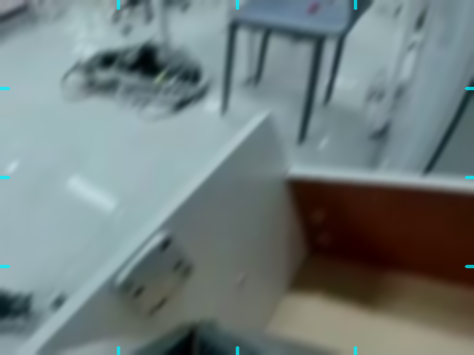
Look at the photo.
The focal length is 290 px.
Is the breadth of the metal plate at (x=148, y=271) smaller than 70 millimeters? Yes
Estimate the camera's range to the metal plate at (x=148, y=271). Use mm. 151 millimeters
